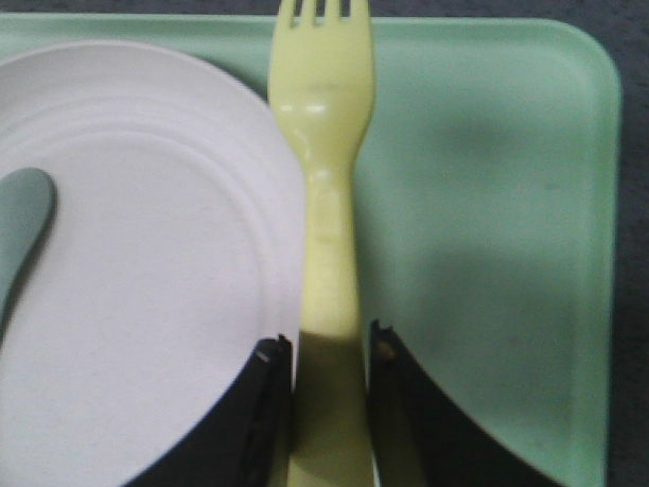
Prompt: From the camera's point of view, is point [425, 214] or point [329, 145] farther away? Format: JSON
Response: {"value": "point [425, 214]"}

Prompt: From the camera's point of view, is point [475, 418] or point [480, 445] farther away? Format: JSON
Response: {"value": "point [475, 418]"}

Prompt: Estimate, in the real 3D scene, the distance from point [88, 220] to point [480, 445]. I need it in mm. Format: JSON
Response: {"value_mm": 208}

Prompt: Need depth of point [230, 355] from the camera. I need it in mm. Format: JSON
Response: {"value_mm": 220}

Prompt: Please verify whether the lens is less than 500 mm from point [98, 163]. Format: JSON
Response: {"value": true}

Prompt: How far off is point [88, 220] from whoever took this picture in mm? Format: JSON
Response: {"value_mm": 233}

